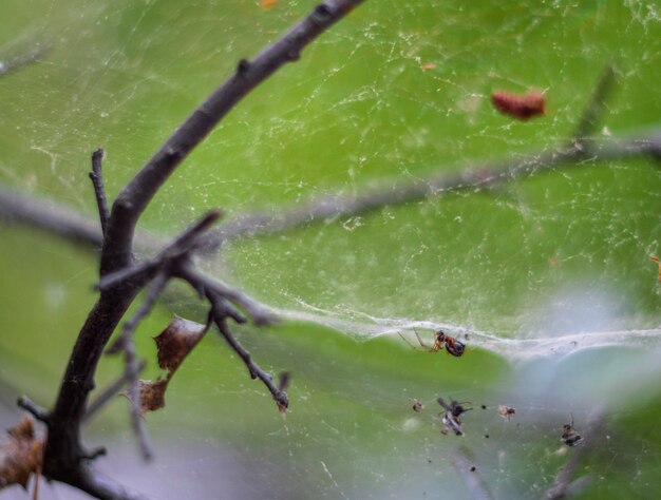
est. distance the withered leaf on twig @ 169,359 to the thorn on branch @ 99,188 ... 31 millimetres.
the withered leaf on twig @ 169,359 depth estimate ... 167 millimetres.
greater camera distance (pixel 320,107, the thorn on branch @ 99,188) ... Pixel 320,107.
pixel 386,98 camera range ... 237 millimetres.
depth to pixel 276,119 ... 237 millimetres.
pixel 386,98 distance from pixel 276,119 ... 24 millimetres.
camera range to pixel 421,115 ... 238 millimetres.
